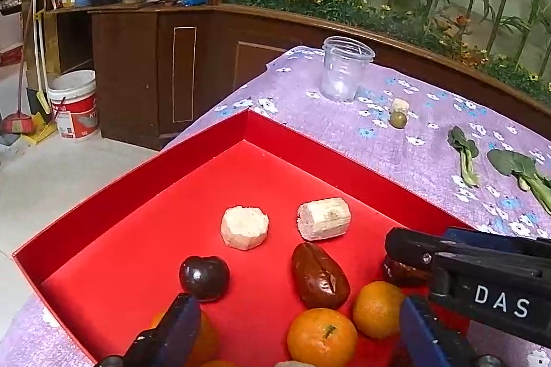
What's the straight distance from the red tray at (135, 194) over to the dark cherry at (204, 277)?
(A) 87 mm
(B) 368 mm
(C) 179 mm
A
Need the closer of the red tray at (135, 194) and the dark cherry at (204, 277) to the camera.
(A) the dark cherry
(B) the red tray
A
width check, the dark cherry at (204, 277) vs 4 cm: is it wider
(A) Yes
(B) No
B
